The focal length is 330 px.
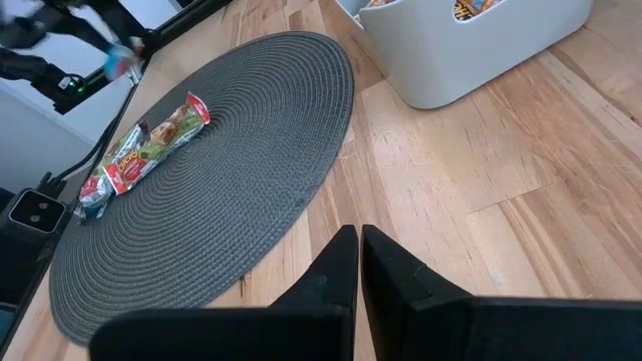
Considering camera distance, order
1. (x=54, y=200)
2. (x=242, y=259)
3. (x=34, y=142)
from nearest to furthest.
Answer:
(x=242, y=259)
(x=54, y=200)
(x=34, y=142)

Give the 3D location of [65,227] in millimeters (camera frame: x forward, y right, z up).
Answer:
(378, -303, -52)

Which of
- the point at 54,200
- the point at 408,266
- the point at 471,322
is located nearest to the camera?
the point at 471,322

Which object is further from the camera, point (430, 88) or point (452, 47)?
point (430, 88)

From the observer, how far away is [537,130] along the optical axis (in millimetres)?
175

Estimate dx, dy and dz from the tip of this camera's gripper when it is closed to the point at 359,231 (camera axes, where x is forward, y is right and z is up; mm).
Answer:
(75, 10, -9)

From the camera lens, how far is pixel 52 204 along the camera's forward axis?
1.238 feet

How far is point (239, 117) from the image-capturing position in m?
0.33

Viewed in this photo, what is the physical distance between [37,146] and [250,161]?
7.984 ft

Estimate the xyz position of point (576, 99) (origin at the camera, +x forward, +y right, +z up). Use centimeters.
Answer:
(17.4, 13.6, 4.5)

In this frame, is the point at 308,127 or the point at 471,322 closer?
the point at 471,322

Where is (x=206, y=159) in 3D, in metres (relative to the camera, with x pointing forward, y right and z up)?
(0.318, -0.115, 0.022)

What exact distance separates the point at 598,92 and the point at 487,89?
0.06 metres

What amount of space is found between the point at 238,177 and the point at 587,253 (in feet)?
0.76

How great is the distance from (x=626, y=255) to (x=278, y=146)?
0.22 m

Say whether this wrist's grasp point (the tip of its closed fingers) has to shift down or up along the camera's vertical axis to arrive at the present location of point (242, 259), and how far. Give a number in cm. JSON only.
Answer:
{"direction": "down", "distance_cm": 3.4}

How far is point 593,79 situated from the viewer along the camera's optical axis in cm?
17.6

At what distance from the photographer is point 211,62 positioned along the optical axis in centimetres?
46.9

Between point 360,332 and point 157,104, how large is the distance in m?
0.45

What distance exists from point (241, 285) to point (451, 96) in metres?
0.18

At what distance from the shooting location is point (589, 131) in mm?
161

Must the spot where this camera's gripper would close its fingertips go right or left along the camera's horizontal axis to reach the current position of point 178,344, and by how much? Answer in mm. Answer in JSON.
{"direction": "left", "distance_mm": 26}

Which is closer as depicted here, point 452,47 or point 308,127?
point 452,47

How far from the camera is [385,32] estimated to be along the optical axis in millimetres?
175

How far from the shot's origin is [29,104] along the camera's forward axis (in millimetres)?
1900

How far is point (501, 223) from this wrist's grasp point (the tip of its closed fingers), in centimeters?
8.9

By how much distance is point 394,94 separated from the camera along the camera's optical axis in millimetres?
245
